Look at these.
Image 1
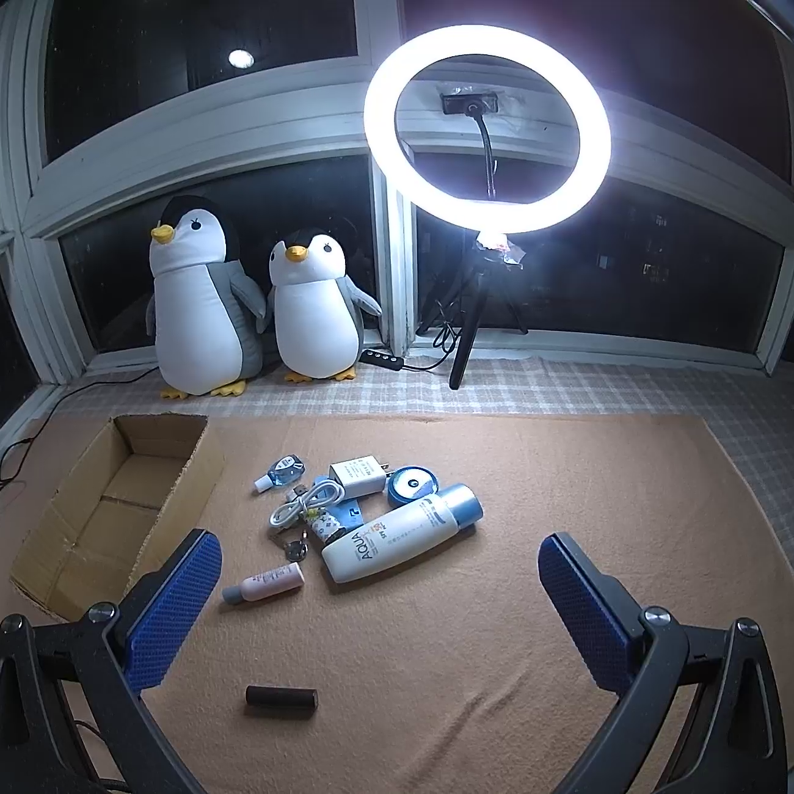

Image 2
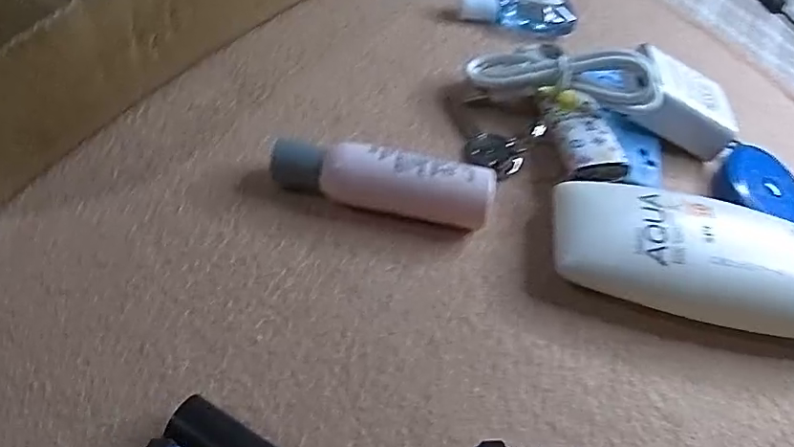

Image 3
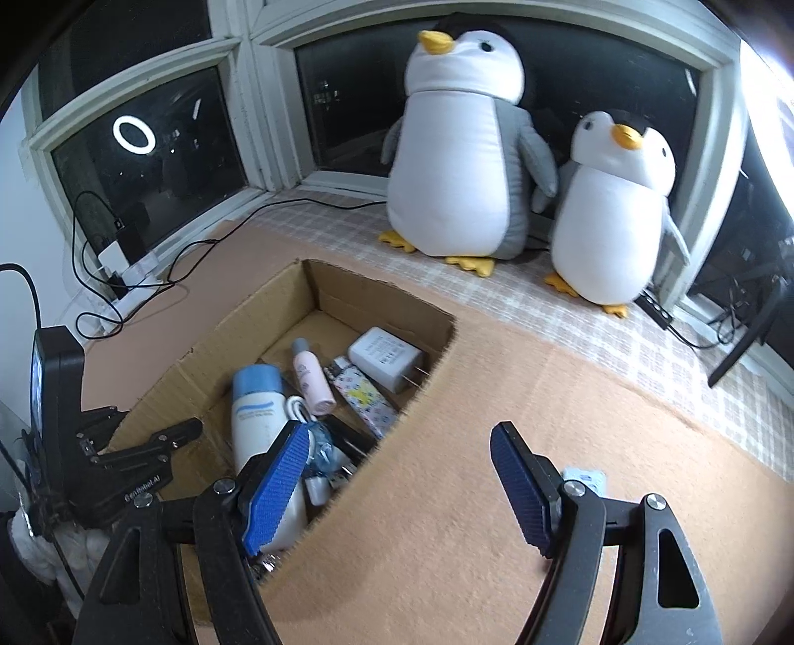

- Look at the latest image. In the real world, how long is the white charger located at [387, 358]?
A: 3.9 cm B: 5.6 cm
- B
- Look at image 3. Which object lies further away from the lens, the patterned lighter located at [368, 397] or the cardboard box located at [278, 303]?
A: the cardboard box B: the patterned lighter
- A
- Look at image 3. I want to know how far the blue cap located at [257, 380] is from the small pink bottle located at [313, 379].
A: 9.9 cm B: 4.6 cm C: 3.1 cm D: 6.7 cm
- B
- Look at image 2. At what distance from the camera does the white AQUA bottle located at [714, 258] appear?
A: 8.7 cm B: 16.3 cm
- B
